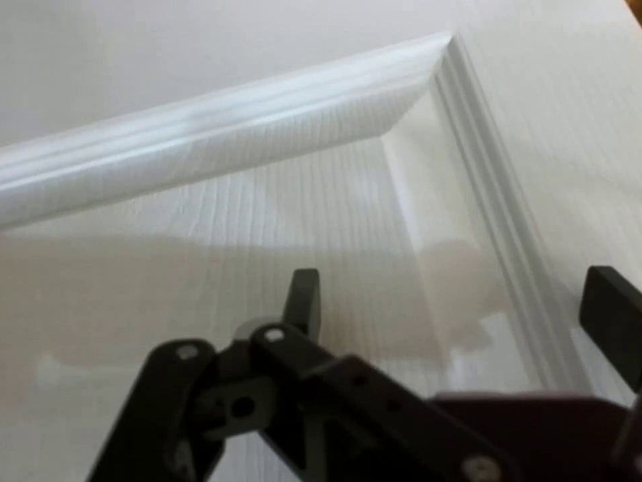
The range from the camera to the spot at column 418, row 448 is 0.072 m.
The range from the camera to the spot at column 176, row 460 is 0.083 m.
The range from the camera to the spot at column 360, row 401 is 0.085 m.
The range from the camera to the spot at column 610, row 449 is 0.078 m.
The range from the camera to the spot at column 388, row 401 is 0.086 m.
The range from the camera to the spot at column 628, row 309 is 0.128 m.
